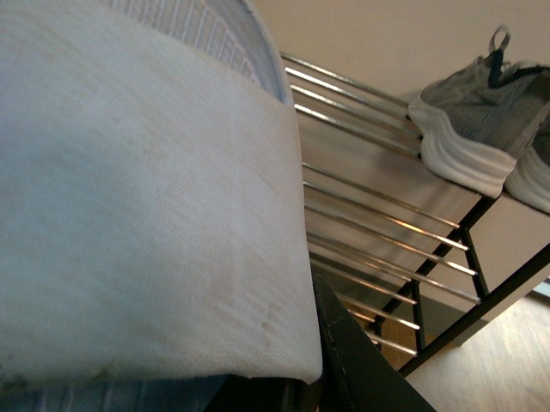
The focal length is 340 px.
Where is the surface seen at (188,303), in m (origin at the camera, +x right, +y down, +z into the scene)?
(-0.015, 0.016, 0.059)

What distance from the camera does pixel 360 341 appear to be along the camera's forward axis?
0.070 m

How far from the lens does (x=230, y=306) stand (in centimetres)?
6.2

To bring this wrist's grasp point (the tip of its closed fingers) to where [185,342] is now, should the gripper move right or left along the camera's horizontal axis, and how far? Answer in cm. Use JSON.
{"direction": "left", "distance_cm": 2.3}

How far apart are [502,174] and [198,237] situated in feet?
1.032

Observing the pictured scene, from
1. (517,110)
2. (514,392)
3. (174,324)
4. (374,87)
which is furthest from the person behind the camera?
(514,392)

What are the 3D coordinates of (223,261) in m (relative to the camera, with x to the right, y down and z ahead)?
(-0.010, 0.009, 0.063)

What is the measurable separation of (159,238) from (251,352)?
1.03 inches

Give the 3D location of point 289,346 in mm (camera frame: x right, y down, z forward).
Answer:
(3, 27, 67)

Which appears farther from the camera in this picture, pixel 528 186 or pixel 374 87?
pixel 374 87

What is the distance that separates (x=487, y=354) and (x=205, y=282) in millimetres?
868

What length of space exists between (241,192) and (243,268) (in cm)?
1.5

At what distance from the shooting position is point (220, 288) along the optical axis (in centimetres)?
6.1

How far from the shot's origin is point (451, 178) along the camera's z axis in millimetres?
319

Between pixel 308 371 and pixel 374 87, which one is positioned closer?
pixel 308 371

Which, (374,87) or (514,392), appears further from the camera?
(514,392)

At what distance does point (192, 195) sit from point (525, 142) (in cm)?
31.0

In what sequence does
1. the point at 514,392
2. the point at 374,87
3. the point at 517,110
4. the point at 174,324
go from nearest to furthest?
1. the point at 174,324
2. the point at 517,110
3. the point at 374,87
4. the point at 514,392

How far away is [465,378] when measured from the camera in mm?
679

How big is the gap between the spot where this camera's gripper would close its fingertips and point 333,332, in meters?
0.030

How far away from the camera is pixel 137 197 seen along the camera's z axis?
0.201 ft

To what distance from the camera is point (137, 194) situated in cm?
6.2

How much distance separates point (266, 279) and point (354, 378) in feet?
0.079

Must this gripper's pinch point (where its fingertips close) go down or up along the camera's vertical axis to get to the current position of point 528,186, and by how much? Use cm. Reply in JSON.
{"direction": "up", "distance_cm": 4.2}

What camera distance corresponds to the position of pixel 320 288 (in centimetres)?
7.9

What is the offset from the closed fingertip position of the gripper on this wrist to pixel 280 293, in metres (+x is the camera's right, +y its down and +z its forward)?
(-0.007, -0.006, -0.032)

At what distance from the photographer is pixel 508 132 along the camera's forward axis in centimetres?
28.0
